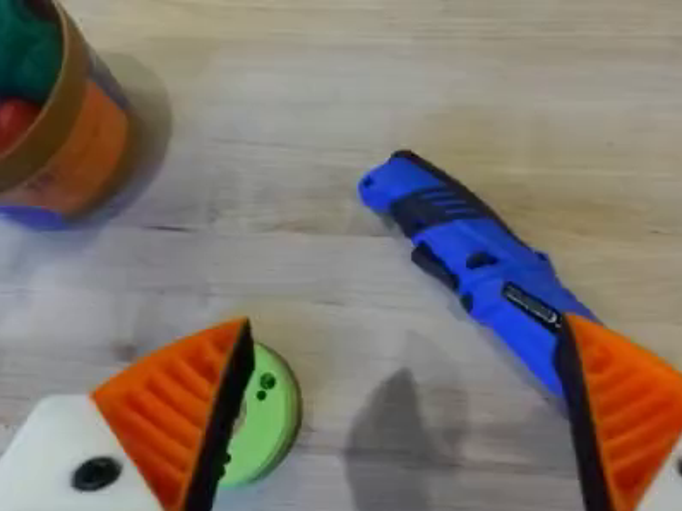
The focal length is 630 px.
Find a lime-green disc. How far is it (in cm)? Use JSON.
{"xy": [268, 426], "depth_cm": 35.8}
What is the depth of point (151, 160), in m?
0.433
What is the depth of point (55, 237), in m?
0.426
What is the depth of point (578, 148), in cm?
39.8
